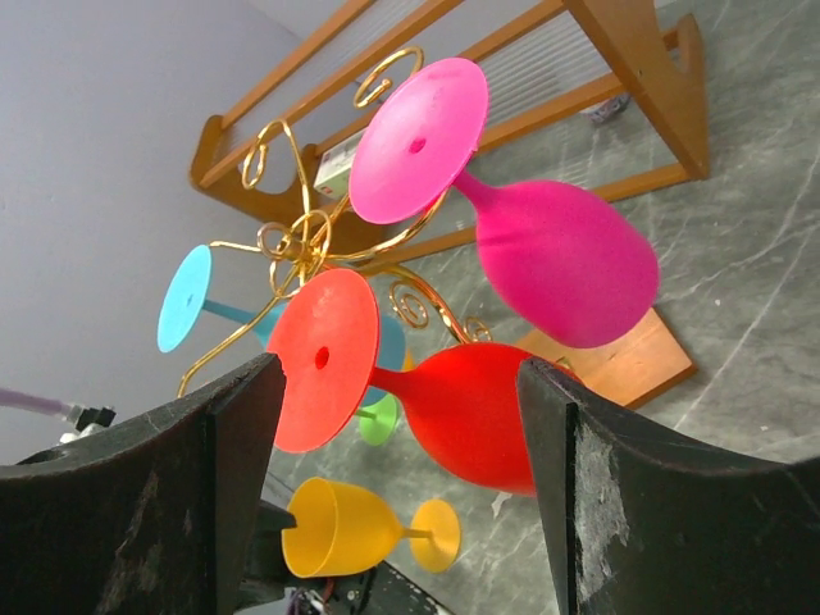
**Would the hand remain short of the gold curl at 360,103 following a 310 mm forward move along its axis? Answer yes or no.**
No.

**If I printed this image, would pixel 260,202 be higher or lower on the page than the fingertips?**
Pixel 260,202 is higher in the image.

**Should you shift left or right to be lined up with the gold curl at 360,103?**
I'd say left.

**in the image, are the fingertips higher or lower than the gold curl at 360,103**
In the image, the fingertips appear lower than the gold curl at 360,103.

